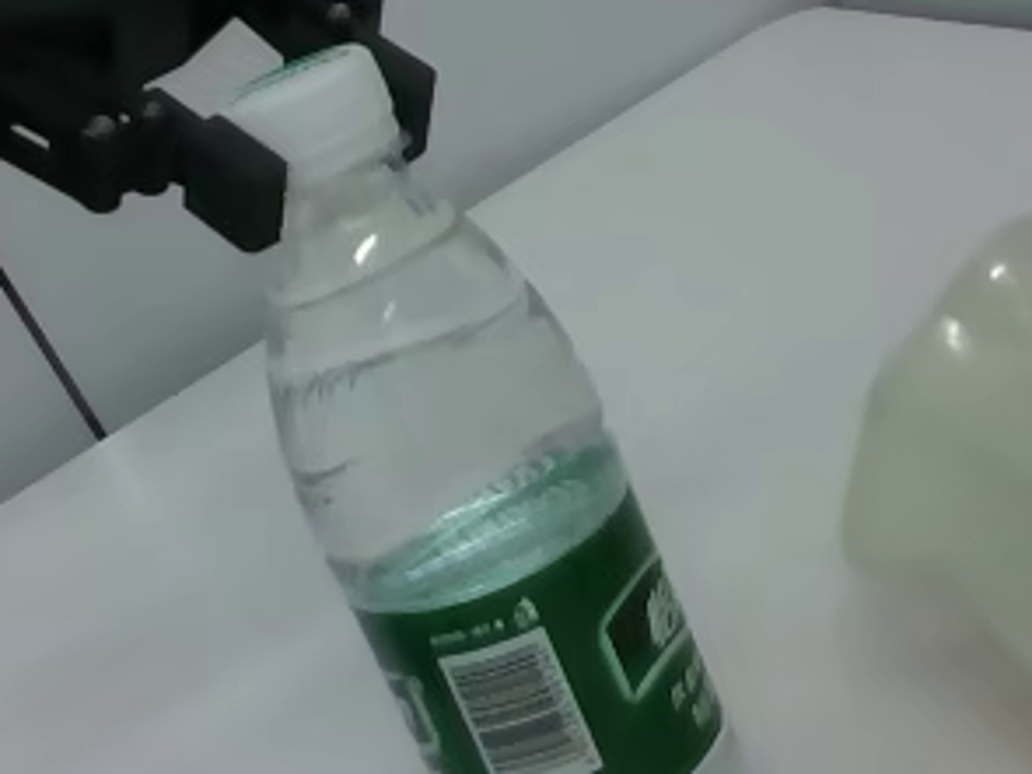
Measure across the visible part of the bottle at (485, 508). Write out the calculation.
Real size ≈ 5.9 cm
Opposite edges: (337, 574), (618, 449)
Size in the image = √((618 - 337)² + (574 - 449)²) = 308 px
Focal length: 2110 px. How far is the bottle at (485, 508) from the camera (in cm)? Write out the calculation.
Depth = focal length × real size / size in the image = 2110 × 5.9 / 308 = 40.4 cm
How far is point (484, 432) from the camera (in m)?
0.388
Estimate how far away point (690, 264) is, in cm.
73.5
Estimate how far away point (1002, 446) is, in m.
0.480
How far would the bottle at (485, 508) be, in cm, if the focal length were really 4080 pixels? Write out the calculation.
Depth = focal length × real size / size in the image = 4080 × 5.9 / 308 = 78.2 cm
